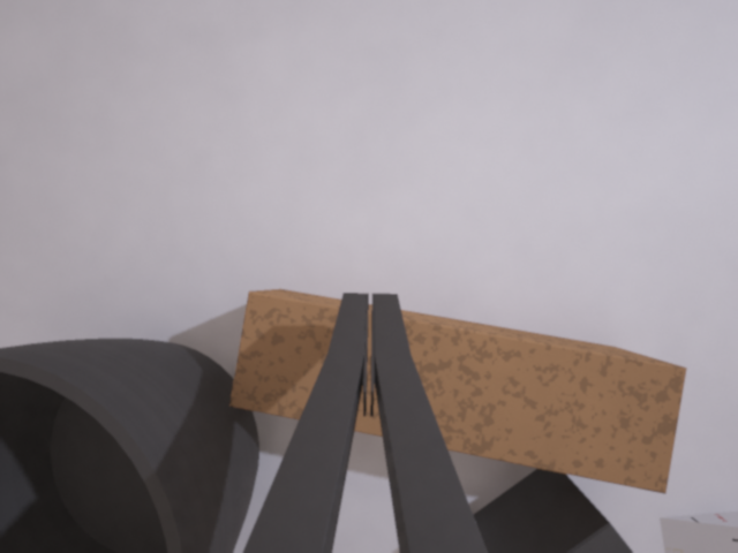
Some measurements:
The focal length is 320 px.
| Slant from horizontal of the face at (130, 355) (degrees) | 85 |
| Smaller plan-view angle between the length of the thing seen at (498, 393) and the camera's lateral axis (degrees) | 9 |
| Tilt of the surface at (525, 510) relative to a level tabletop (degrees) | 90 |
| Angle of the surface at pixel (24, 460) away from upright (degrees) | 13 |
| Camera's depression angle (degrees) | 86 |
